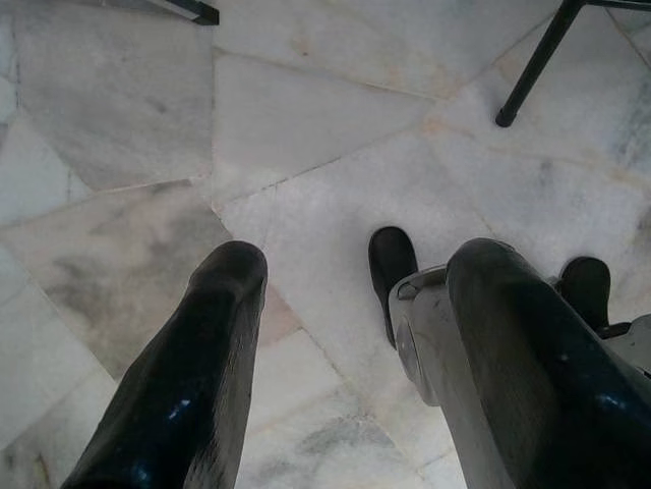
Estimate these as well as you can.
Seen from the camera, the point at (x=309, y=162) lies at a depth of 62.0 cm.
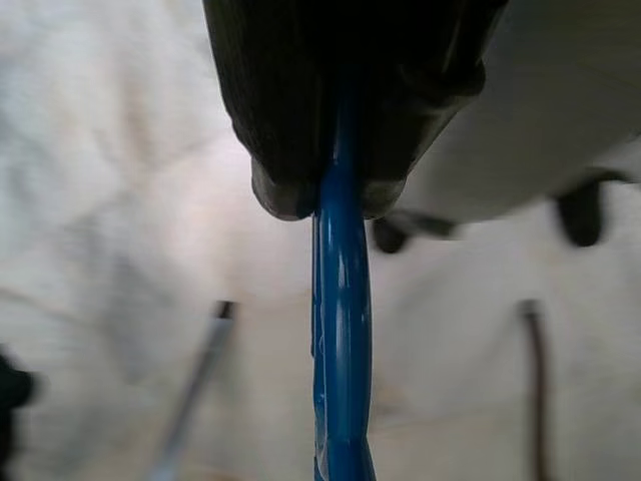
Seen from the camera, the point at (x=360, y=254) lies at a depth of 7.5 cm.
